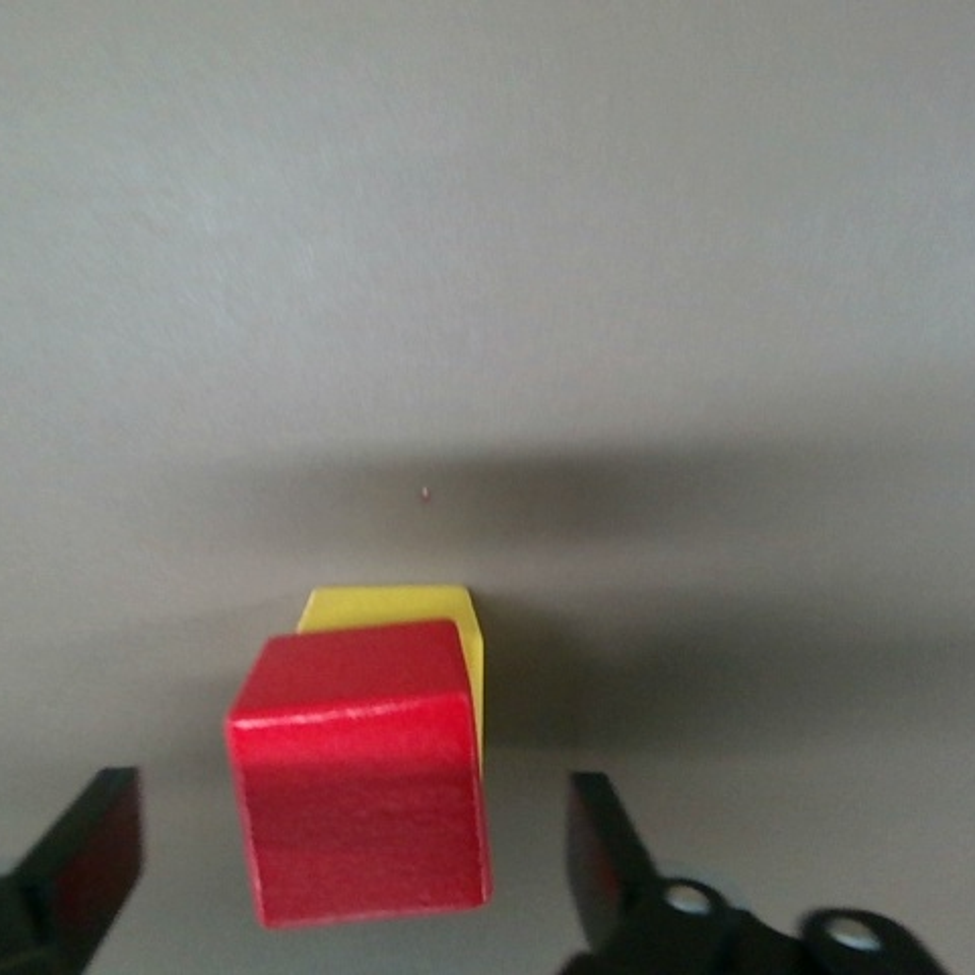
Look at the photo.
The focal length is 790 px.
find the forward offset of the red block at (350, 722) from the fingertips along the gripper's axis
[inches]
Around 0.4 inches
What's the sideways correction so the jaws line up with the yellow block at (338, 608) (inches)?
0.4 inches to the left
Shift needed to aim at the red block at (350, 722), excluding any forward motion (inches)?
0.1 inches to the left, 0.5 inches up
up or down in the picture so the gripper points at the yellow block at (338, 608)
Up
